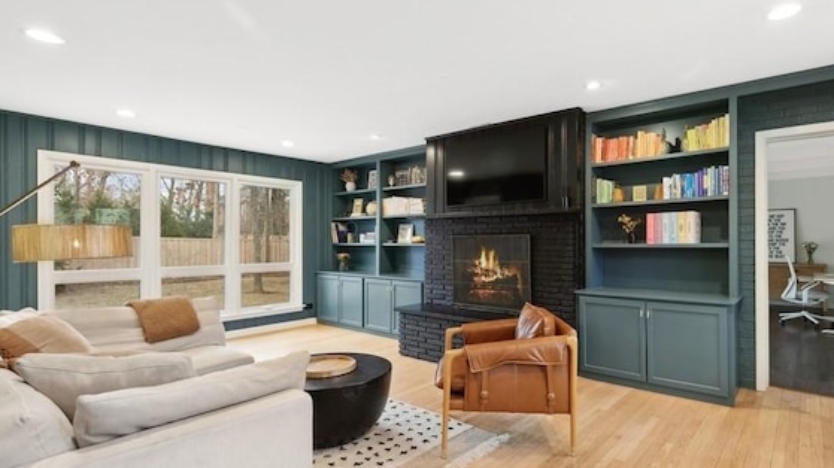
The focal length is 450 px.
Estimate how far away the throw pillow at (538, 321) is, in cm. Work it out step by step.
Endpoints: (516, 323), (556, 323)
Physical size ≈ 24.8 cm
Apparent size = 556 - 516 = 40 px
Depth = focal length · physical size / apparent size = 450 · 24.8 / 40 = 279.0 cm
